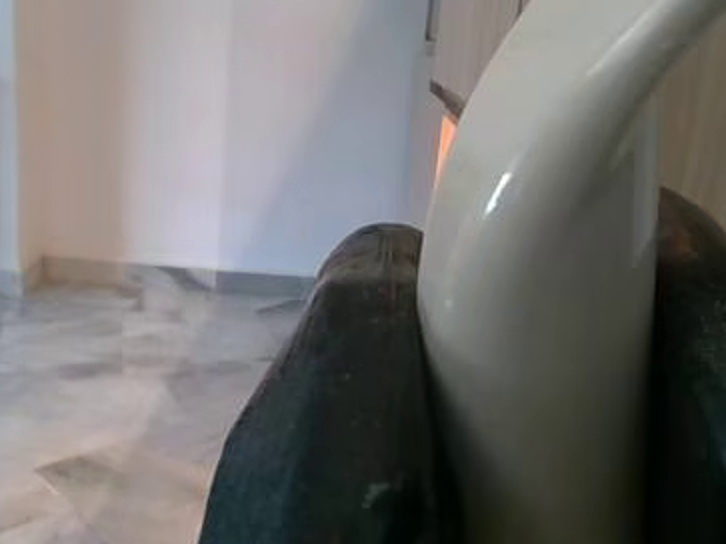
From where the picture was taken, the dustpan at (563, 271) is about 6 cm away.
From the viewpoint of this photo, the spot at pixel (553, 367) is 6 cm away.
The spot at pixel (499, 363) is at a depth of 6 cm.
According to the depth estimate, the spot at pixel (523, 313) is 6 cm from the camera.
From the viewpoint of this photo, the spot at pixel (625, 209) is 6 cm away.
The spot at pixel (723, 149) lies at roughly 49 cm from the camera.
